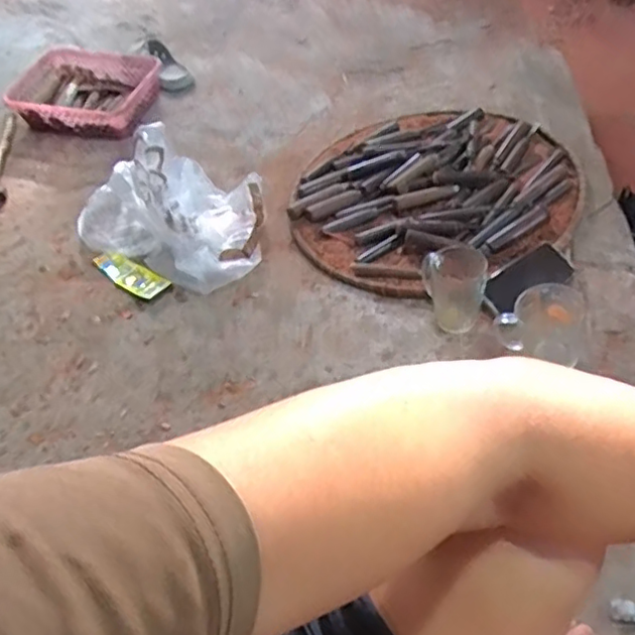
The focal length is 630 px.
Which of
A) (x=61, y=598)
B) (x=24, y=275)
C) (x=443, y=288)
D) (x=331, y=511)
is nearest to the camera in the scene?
(x=61, y=598)

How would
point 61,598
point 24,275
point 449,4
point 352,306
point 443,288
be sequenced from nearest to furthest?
point 61,598
point 443,288
point 352,306
point 24,275
point 449,4

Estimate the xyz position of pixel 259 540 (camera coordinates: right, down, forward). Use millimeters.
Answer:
(-16, 63, 176)

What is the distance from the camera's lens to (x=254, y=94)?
1.389 metres

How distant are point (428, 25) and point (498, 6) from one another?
0.203m

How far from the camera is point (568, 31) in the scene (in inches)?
59.42

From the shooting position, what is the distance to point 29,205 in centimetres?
121.7

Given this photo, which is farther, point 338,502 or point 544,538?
point 544,538

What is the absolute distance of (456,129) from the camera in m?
1.174

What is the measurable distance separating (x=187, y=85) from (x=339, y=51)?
0.376 m

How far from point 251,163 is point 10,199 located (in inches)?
18.56

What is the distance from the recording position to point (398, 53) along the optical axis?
1476mm

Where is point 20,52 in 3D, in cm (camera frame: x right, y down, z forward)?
(-76.6, -68.3, 161.3)

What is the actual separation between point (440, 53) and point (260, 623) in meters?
1.492

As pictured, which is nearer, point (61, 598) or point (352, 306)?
point (61, 598)

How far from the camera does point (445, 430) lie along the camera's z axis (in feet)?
0.765

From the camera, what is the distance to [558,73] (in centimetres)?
120.7

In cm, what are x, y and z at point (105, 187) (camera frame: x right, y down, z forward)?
(-37.7, -23.0, 111.2)

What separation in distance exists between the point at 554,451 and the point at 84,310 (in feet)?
2.939

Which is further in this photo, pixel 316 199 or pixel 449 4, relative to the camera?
pixel 449 4

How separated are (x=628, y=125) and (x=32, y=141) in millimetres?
1248

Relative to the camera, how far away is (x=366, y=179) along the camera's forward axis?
44.79 inches

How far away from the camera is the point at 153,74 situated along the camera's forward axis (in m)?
1.339
